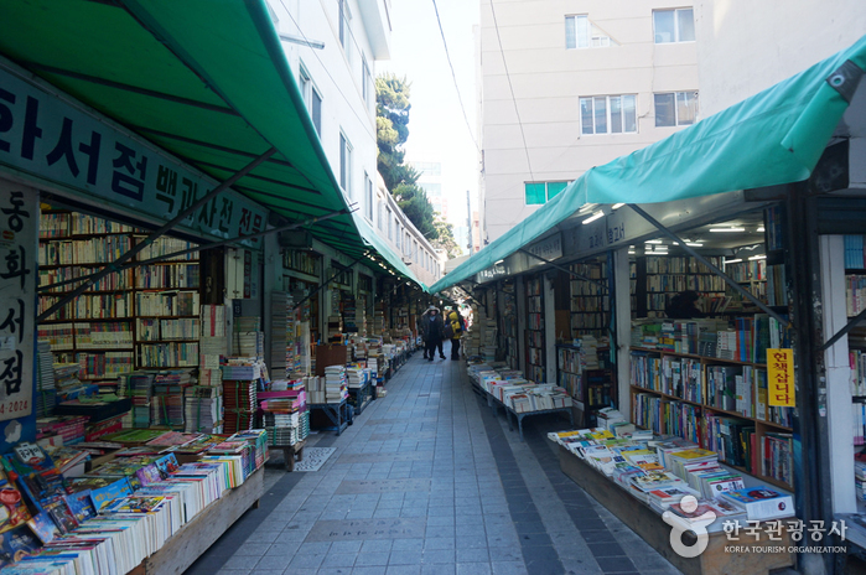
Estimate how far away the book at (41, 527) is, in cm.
254.5
